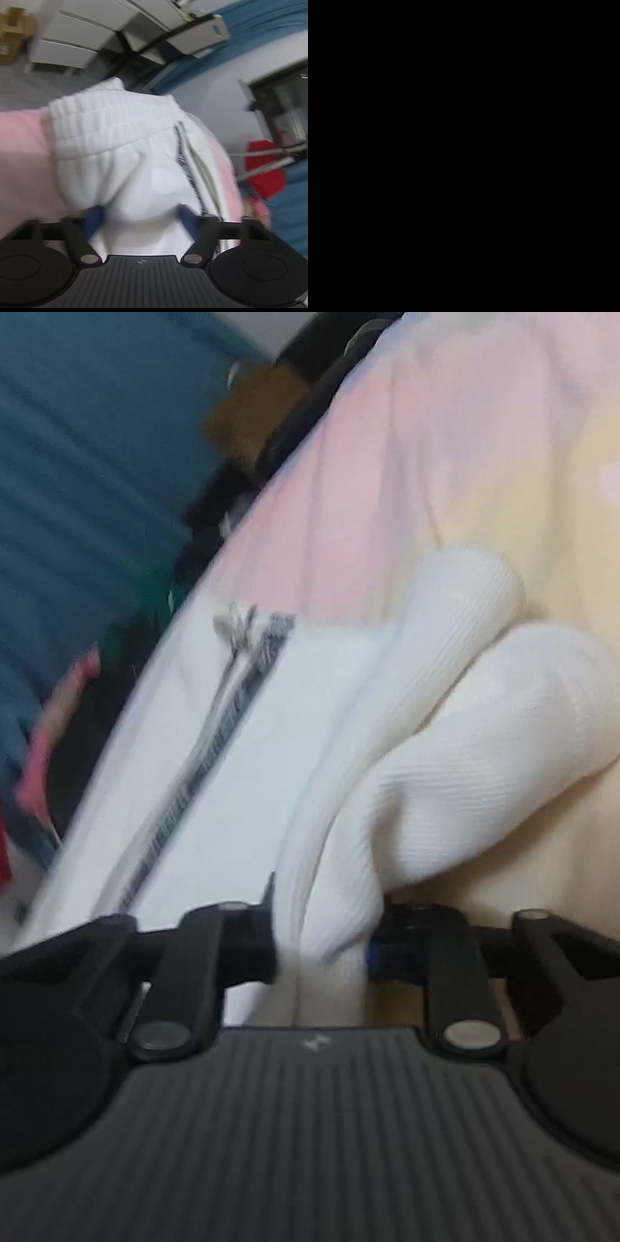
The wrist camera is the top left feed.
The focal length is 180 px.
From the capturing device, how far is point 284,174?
1.070 metres

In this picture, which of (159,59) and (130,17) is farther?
(159,59)

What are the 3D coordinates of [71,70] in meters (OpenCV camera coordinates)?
(-0.574, -0.611, 1.071)

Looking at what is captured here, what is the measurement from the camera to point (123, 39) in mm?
1069

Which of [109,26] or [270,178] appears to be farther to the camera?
[270,178]

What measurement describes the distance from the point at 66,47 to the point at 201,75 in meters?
1.395

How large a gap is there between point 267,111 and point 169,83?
1102mm

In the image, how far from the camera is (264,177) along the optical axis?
1.124 m

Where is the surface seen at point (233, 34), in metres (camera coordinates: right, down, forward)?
(0.854, -1.261, 1.398)

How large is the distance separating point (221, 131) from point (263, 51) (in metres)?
1.019

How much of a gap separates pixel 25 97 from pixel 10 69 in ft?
0.824

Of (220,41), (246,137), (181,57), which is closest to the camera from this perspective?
(220,41)

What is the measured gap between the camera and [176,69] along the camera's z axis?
1776 mm

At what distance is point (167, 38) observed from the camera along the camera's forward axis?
95.5 centimetres

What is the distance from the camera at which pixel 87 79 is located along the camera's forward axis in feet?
4.091

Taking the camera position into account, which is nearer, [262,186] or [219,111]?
[262,186]

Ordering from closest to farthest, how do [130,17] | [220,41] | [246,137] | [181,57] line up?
[130,17] < [220,41] < [181,57] < [246,137]

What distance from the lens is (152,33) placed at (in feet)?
4.365

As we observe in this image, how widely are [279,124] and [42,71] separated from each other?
2111 mm

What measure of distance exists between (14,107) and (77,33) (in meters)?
0.532

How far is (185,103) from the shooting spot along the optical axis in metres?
1.851

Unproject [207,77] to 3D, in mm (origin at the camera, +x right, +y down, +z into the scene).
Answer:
(578, -815, 1702)

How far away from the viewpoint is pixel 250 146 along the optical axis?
1.251 m
